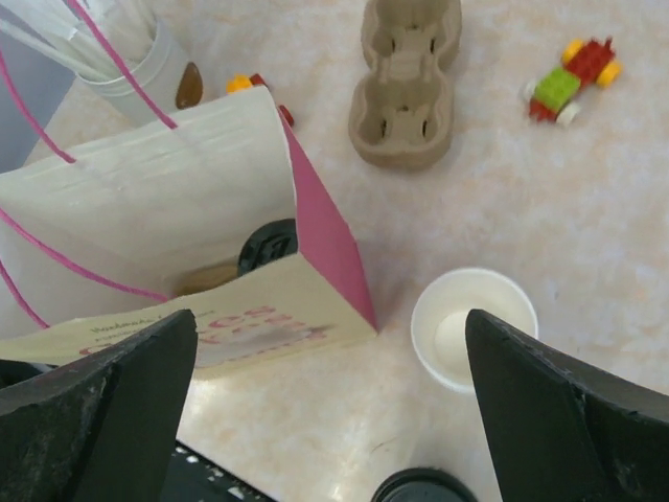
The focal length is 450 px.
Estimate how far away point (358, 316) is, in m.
0.38
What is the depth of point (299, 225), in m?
0.23
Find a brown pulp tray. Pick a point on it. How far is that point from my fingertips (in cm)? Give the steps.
Where the fingertips would meet: at (331, 316), depth ≈ 14.9 cm
Brown pulp tray: at (402, 99), depth ≈ 50.0 cm
Ahead = object depth - fingertip depth = 50.0 - 14.9 = 35.1 cm
Right of the fingertips ≈ 7.0 cm
Down from the fingertips ≈ -19.1 cm
Distance = √(ahead² + right² + down²) = √(35.1² + 7.0² + (-19.1)²) = 40.6 cm
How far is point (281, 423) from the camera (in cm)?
47.7
